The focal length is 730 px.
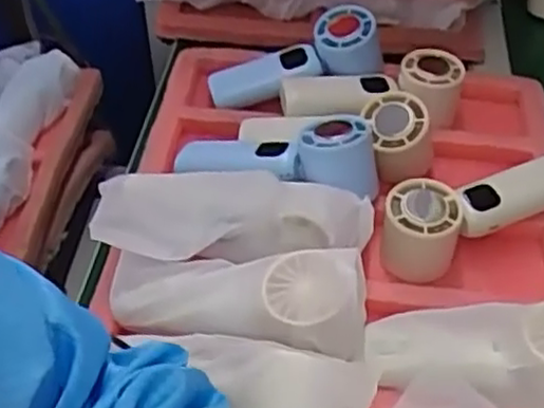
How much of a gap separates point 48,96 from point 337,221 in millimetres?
541

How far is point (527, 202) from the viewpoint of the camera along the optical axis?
1.802 feet

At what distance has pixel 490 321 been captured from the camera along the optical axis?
1.456 ft

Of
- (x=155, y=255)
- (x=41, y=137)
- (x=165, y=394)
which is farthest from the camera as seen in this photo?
(x=41, y=137)

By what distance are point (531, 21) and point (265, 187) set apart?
19.74 inches

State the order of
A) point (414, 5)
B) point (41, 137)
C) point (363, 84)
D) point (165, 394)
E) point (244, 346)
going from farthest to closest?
point (41, 137) > point (414, 5) > point (363, 84) > point (244, 346) > point (165, 394)

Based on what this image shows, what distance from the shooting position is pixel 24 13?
937 millimetres

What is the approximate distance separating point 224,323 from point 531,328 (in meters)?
0.184

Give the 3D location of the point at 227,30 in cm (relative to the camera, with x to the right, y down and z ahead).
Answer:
(-4.4, -17.1, 71.9)

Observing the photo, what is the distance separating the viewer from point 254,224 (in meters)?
0.477

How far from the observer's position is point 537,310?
439mm

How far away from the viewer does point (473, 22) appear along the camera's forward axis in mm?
766

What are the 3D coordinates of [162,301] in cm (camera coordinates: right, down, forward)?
(-6.9, 6.1, 47.0)

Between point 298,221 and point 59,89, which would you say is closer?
point 298,221

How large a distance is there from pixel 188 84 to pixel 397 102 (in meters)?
0.197

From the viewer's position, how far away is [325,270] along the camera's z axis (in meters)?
0.443

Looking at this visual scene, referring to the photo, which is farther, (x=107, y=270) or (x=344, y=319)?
(x=107, y=270)

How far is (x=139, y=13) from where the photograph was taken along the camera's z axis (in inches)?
36.26

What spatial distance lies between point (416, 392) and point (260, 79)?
303 millimetres

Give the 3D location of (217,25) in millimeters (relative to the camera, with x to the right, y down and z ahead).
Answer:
(-54, -175, 719)

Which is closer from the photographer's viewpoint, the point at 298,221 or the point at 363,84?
the point at 298,221

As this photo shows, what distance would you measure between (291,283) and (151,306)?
3.65 inches

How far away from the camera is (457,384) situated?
0.438 m
